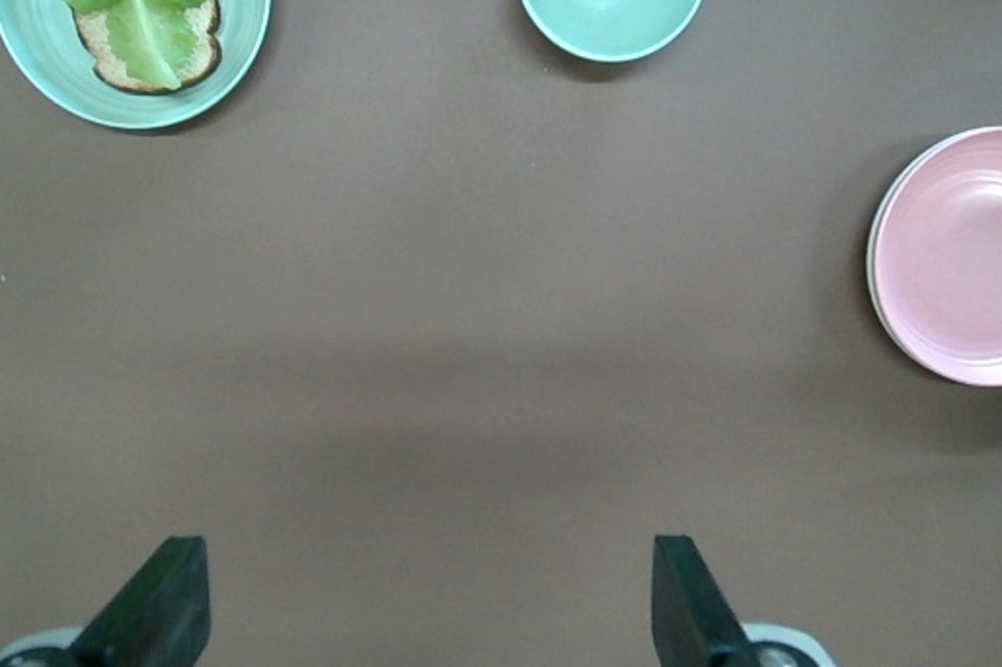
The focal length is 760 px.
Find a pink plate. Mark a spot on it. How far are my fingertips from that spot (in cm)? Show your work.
Where the fingertips would meet: at (432, 553), depth: about 16.4 cm
Pink plate: at (983, 244), depth: about 58.7 cm
Forward = object depth - fingertip depth = 58.7 - 16.4 = 42.3 cm
Right of the fingertips: about 40.5 cm
Down from the fingertips: about -8.0 cm
Distance = sqrt(forward^2 + right^2 + down^2) = sqrt(42.3^2 + 40.5^2 + (-8.0)^2) = 59.1 cm
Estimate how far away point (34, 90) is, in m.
0.569
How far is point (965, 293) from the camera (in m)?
0.590
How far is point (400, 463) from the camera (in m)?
0.602
